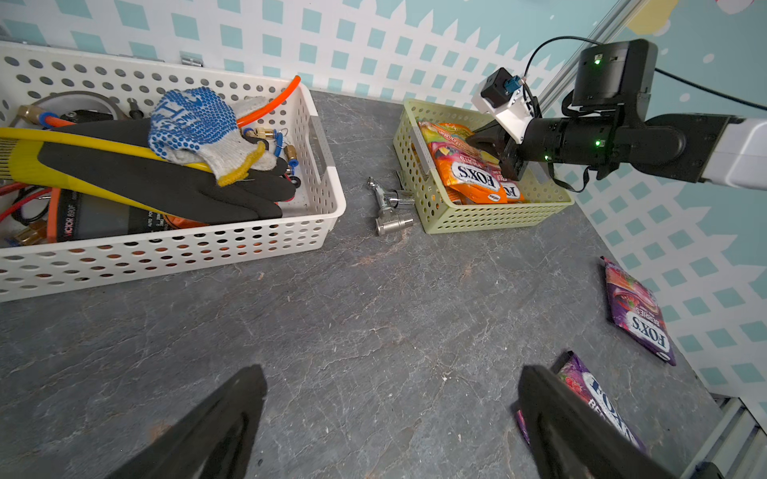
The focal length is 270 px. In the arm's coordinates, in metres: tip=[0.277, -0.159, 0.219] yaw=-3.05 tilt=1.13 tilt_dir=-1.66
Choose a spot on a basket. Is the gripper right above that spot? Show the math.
Basket: pixel (225, 248)
Where the gripper would land: (311, 418)
Offset right in the picture ≈ -0.109 m
Offset up in the picture ≈ 0.127 m
Picture right, in the arm's axes = (cos(yaw), sin(yaw)) = (cos(-3.05), sin(-3.05)) = (-0.996, -0.091)
Picture up, in the arm's axes = (-sin(yaw), cos(yaw)) = (0.091, -0.996)
Move = offset right × picture right + offset up × picture up = -0.109 × (-0.996, -0.091) + 0.127 × (0.091, -0.996) = (0.120, -0.117) m
Target = tip + move = (0.277, -0.159) + (0.120, -0.117) = (0.397, -0.276) m
Length of the move = √(0.120² + (-0.117)²) = 0.168 m
Lined up (within 0.02 m)? 0.168 ≥ 0.02, so no
